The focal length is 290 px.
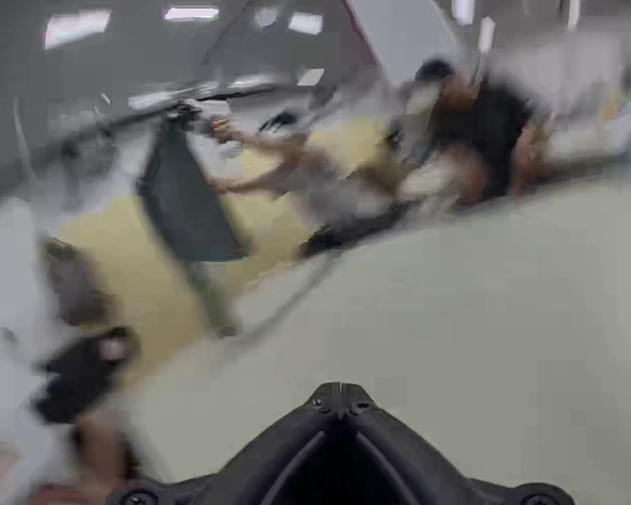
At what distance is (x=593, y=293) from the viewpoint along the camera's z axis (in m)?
0.33

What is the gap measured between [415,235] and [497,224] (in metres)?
0.34

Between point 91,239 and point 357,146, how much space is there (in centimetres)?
268.1

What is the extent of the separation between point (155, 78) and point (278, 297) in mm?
7619

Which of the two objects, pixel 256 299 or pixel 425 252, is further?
pixel 256 299

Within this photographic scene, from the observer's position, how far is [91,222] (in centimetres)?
140.7

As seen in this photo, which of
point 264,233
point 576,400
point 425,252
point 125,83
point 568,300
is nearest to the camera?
point 576,400

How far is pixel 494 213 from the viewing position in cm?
85.8

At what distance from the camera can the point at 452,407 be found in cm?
33.0

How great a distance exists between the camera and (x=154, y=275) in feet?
5.26

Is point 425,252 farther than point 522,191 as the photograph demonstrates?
No

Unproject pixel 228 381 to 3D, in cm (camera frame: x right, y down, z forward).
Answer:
(-25.5, 36.8, 76.3)

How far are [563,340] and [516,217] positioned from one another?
565mm

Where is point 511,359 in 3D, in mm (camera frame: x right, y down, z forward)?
(281, 155, 339)

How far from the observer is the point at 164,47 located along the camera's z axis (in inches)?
195.80

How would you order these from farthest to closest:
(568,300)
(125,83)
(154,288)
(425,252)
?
(125,83)
(154,288)
(425,252)
(568,300)

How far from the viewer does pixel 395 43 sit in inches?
129.45

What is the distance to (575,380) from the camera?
237 mm

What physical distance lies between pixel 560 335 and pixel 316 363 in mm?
496

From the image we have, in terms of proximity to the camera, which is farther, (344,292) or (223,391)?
(344,292)

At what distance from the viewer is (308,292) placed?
3.580ft

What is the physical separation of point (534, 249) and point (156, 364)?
1830 mm

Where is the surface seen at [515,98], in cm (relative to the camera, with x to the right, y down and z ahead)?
(89.5, -72.0, 99.7)
